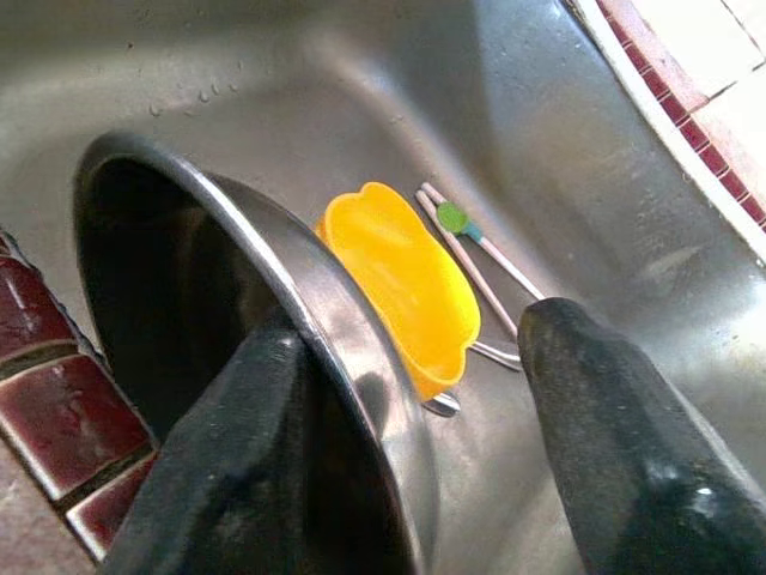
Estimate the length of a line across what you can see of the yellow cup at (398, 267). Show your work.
Physical span ≈ 11.6 cm
Edges: (353, 193), (463, 371)
Apparent span = √((463 − 353)² + (371 − 193)²) = 209 px
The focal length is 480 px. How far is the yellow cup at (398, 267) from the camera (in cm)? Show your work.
Distance = focal length × physical span / apparent span = 480 × 11.6 / 209 = 26.6 cm
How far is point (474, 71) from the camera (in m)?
0.326
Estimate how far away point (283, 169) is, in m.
0.306
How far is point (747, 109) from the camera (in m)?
0.323
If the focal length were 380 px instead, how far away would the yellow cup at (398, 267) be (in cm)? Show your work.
Distance = focal length × physical span / apparent span = 380 × 11.6 / 209 = 21.1 cm
